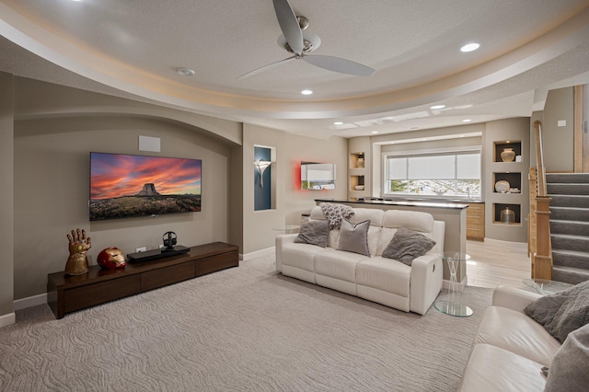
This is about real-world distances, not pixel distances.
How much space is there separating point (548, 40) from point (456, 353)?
116 inches

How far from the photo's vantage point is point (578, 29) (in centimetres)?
232

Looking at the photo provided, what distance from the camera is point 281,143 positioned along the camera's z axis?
5773 millimetres

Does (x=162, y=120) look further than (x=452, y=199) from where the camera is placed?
No

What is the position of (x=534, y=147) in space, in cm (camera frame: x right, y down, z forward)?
(469, -95, 543)

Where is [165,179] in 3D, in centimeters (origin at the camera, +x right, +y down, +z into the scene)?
(-198, -25, 426)

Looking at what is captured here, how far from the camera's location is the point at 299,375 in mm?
2041

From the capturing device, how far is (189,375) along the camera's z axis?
204cm

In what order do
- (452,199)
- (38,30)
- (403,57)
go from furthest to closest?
1. (452,199)
2. (403,57)
3. (38,30)

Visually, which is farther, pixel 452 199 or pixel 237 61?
pixel 452 199

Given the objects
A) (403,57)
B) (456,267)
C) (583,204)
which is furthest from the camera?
(583,204)

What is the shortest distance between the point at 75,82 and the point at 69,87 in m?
0.34

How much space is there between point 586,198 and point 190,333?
5901mm

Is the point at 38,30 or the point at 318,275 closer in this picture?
the point at 38,30

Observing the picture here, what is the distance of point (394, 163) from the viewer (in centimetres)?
826

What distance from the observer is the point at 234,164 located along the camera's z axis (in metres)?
5.21

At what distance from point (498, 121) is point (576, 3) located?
4.51 meters

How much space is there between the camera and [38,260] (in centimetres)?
328

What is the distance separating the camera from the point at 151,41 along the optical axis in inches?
107

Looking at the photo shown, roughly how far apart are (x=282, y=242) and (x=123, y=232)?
227 centimetres

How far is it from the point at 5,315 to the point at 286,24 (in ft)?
12.4

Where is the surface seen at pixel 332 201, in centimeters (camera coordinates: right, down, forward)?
(67, 10, 487)

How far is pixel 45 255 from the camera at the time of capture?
332 cm
